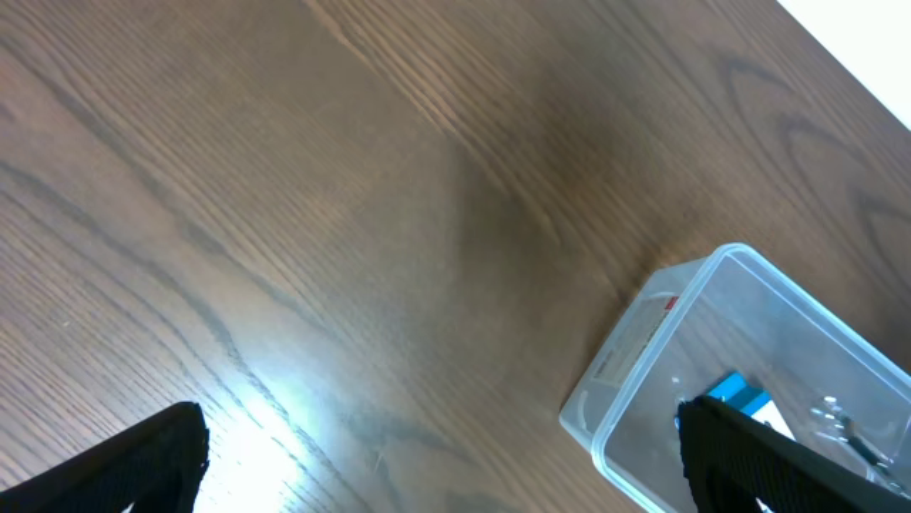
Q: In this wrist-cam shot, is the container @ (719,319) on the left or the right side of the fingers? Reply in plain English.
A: To line up with the container @ (719,319), the gripper must shift right.
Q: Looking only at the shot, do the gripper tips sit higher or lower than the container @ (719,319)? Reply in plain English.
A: The gripper tips are lower in the shot.
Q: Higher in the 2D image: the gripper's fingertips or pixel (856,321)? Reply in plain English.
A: In the 2D image, pixel (856,321) appears higher than the gripper's fingertips.
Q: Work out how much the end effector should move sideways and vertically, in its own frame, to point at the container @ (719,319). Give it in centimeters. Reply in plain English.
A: To center the container @ (719,319) on the tool axis, the gripper moves 23.5 cm right and 16.2 cm down.
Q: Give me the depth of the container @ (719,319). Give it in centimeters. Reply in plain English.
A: In this image, the depth of the container @ (719,319) is roughly 41.5 cm.
